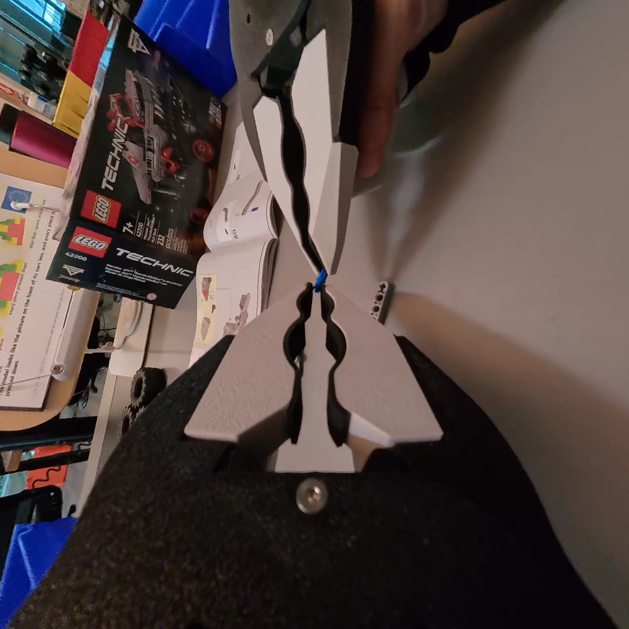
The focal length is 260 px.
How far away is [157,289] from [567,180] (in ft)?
1.353

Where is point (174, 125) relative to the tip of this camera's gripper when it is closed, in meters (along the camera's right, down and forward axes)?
(-0.183, -0.232, 0.192)

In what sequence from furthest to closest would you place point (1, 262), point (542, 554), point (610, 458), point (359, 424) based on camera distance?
point (1, 262), point (610, 458), point (359, 424), point (542, 554)

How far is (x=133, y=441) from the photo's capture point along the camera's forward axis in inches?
2.46

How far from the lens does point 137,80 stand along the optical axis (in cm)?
31.3

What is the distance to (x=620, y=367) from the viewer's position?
0.367ft

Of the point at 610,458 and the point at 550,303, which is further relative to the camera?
the point at 550,303

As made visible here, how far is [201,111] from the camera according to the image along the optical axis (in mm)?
377

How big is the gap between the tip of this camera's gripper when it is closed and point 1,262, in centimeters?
42.4

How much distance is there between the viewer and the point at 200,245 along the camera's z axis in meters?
0.364

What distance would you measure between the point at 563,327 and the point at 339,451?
0.147 meters

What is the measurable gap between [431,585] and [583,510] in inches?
4.94

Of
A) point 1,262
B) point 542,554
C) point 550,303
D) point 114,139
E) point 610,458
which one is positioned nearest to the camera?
point 542,554

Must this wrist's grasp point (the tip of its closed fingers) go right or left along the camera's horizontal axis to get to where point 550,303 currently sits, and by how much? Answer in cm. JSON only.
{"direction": "right", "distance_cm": 11.6}

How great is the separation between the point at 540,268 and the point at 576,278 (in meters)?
0.015

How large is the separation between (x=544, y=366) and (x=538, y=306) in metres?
0.030

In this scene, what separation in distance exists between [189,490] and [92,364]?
2.250 m

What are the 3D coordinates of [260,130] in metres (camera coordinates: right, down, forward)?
(-0.031, -0.107, 0.153)

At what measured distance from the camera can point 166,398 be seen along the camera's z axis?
73 millimetres

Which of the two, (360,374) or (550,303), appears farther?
(550,303)

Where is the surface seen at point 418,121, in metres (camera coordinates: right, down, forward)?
(0.077, -0.143, 0.195)

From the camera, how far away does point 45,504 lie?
1.563 meters

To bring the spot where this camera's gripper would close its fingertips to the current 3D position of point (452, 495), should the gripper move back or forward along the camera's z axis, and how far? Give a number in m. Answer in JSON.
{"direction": "back", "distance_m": 0.102}

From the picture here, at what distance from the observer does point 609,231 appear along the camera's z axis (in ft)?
0.400

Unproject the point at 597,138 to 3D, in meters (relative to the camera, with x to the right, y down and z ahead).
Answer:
(0.140, -0.087, 0.131)

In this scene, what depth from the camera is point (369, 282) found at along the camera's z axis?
19.6 cm

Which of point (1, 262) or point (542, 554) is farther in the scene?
point (1, 262)
